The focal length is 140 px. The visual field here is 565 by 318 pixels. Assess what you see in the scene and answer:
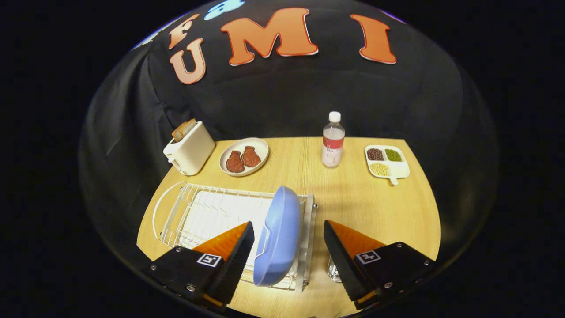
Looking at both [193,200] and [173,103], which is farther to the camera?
[173,103]

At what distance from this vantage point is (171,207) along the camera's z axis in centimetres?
43.1

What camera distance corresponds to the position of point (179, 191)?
1.584 ft

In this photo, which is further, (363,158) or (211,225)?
(363,158)

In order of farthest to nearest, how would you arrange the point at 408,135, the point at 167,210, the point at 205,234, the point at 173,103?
1. the point at 173,103
2. the point at 408,135
3. the point at 167,210
4. the point at 205,234

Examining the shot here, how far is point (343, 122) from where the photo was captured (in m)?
0.547

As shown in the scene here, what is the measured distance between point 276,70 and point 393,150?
558 mm

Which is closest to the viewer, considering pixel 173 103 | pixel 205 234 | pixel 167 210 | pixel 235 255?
pixel 235 255

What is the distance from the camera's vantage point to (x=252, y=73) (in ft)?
1.483

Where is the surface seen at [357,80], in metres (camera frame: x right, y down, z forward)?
(0.255, -0.345, 0.385)

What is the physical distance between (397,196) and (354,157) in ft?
0.702

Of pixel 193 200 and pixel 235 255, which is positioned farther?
pixel 193 200

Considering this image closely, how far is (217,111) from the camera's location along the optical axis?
65.1 cm

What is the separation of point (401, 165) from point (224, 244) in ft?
1.770

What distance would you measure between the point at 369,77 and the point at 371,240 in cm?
55.6

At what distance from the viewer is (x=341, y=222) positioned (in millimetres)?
326

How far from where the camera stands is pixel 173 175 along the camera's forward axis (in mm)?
564

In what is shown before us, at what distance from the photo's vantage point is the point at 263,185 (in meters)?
0.446

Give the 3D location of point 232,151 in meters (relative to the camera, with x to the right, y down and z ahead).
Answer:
(-0.218, -0.063, 0.565)

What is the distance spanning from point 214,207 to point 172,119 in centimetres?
84.1

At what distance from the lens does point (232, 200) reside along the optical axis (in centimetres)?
40.4

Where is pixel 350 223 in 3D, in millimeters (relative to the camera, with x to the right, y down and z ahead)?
(166, 175, 318)

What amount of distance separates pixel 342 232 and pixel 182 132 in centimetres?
61.1
